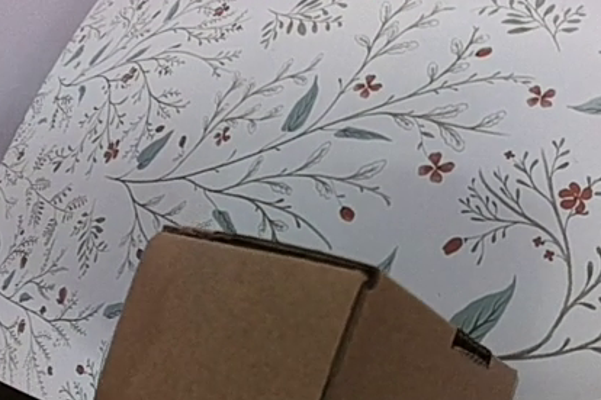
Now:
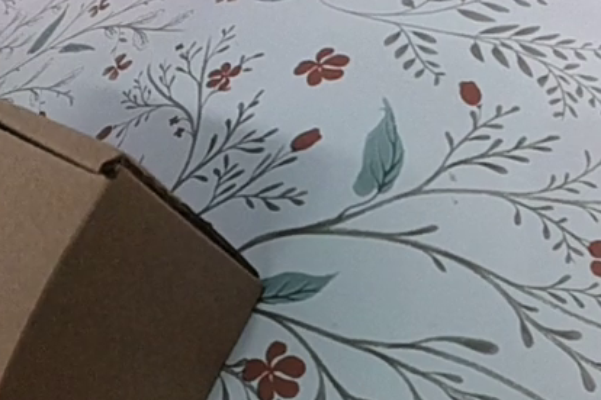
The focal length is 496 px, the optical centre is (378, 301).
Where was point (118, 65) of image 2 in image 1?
[437, 166]
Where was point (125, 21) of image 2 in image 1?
[418, 110]
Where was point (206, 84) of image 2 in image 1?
[561, 205]
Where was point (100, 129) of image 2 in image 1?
[447, 240]
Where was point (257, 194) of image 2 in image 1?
out of view
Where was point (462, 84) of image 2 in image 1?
out of view
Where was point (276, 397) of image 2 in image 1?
out of view
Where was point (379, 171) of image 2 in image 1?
out of view
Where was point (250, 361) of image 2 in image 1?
out of view
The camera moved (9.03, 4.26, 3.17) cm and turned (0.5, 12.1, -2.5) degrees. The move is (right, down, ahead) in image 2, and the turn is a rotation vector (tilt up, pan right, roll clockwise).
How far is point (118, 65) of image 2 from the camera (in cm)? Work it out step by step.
Same point in image 1: (437, 166)
Lens distortion: too large to triangulate
Depth ≈ 16.8 cm
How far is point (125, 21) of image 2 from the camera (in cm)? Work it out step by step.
Same point in image 1: (418, 110)
Lens distortion: too large to triangulate
Depth ≈ 17.8 cm
